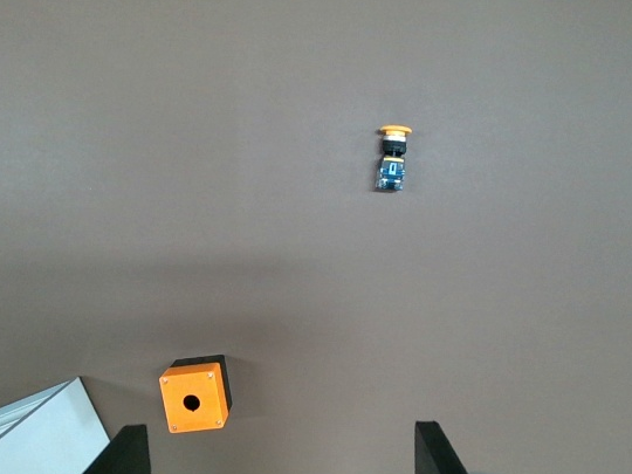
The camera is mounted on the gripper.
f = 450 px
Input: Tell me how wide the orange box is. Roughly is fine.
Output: 8cm
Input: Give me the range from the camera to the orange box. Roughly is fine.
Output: 57cm
